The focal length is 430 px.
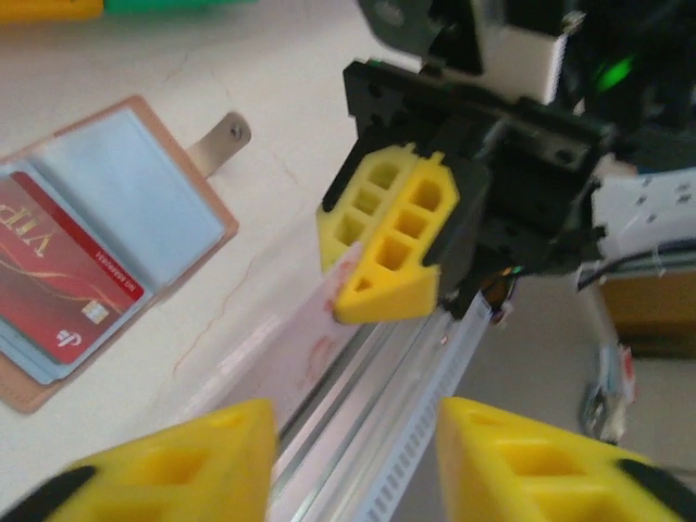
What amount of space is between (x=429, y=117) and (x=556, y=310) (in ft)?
2.007

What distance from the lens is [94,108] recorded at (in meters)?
0.247

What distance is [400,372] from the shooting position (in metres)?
0.400

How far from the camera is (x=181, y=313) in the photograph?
0.266 m

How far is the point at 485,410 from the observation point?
0.269 ft

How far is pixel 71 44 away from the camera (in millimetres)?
243

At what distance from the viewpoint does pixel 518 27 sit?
0.384 feet

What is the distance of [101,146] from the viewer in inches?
9.33

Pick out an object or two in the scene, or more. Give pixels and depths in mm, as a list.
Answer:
- pale card [307, 348]: 144 mm
- card holder [164, 208]: 257 mm
- table [283, 98]: 347 mm
- red card [61, 278]: 215 mm

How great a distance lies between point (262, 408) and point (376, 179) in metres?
0.098

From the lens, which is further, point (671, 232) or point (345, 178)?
point (671, 232)

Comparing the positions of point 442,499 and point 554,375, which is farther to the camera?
point 554,375

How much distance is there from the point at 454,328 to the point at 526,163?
332 millimetres

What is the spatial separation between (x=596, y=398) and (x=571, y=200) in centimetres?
69.7

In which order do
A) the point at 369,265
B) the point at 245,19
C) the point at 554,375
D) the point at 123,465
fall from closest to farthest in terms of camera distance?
the point at 123,465, the point at 369,265, the point at 245,19, the point at 554,375

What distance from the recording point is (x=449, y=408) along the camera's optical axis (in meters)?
0.084

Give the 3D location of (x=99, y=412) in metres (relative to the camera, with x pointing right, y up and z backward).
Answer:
(-0.134, -0.082, -0.228)

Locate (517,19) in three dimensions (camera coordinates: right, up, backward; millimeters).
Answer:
(45, 65, -114)
